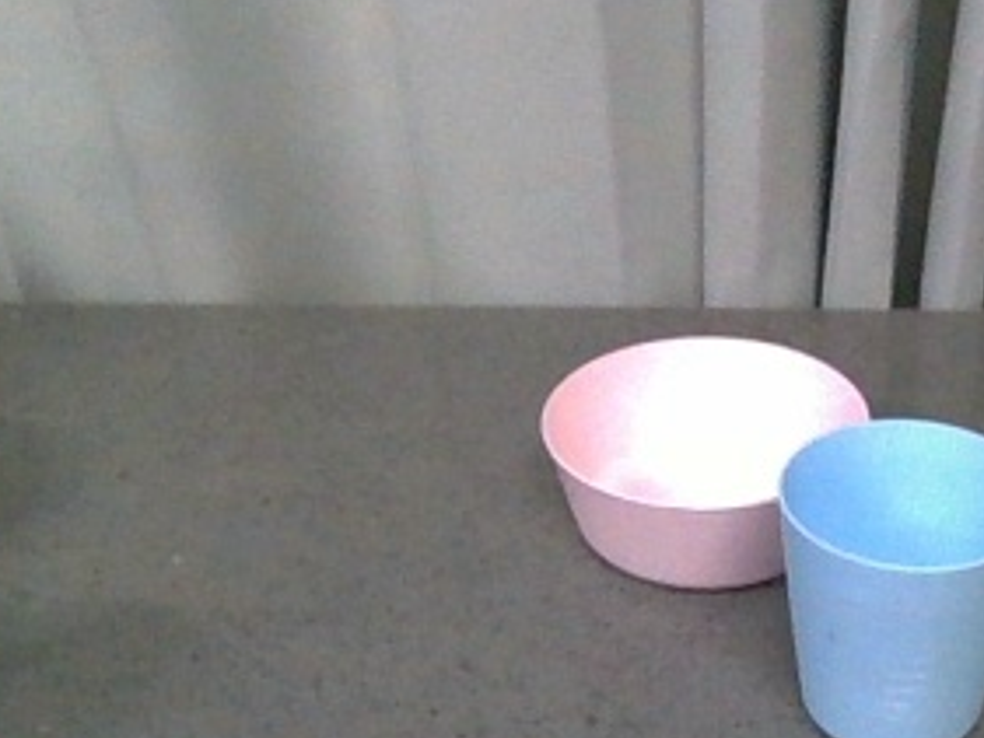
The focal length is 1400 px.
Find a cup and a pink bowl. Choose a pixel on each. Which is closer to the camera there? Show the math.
Cup: at (912, 515), depth ≈ 43.9 cm
Pink bowl: at (670, 431), depth ≈ 56.1 cm
Comparison: 43.9 < 56.1
Closer: cup
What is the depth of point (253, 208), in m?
0.69
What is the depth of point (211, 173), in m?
0.68
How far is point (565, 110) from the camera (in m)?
0.64
